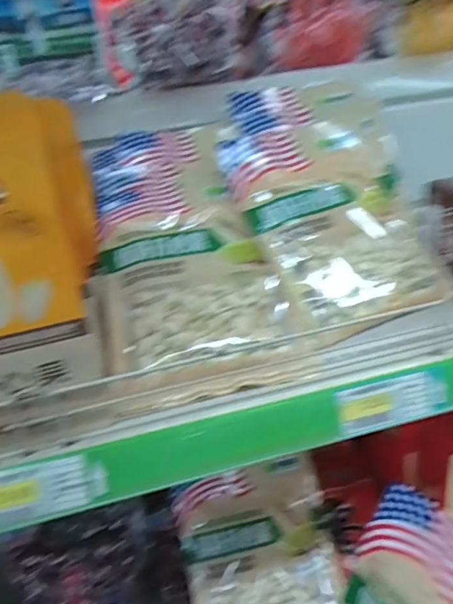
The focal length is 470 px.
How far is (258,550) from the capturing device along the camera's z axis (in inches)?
21.72

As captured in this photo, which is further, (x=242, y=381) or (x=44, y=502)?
(x=242, y=381)

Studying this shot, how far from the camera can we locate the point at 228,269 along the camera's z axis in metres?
0.448

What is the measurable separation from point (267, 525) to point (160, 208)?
39.1 centimetres

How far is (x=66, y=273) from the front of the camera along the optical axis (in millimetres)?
319

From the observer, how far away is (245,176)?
49.2cm

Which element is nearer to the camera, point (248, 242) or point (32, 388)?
point (32, 388)

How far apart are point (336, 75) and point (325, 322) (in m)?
0.399

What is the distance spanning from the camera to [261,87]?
1.995ft

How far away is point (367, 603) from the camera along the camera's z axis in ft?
1.211

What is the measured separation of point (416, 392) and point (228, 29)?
49.2 cm

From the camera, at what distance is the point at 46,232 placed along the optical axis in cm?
30.5

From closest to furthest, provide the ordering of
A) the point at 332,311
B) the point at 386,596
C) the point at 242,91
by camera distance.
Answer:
1. the point at 386,596
2. the point at 332,311
3. the point at 242,91

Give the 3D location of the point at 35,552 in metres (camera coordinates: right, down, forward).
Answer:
(-0.221, 0.289, 0.539)

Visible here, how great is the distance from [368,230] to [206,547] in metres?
0.403

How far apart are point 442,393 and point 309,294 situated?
0.139 m

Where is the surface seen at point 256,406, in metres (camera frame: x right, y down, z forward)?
(0.024, 0.085, 0.382)

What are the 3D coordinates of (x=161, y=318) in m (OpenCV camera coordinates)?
(-0.058, 0.015, 0.419)

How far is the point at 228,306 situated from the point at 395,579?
0.251 metres

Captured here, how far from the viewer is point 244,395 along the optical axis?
384 millimetres

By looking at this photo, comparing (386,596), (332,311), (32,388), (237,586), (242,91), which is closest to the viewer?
(32,388)

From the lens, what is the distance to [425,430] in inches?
21.98

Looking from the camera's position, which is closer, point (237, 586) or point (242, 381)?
point (242, 381)
